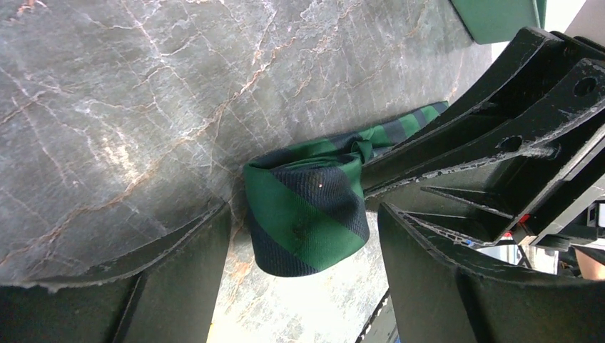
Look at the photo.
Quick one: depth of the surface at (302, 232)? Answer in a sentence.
The surface at (302, 232) sits 5.2 inches from the camera.
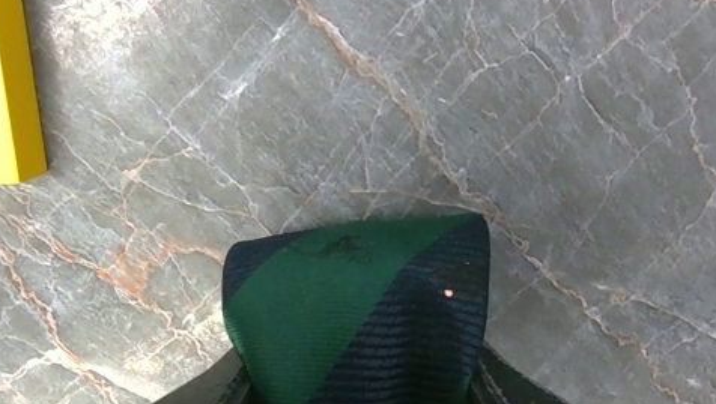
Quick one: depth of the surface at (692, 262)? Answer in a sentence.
The surface at (692, 262) sits 5.8 inches from the camera.
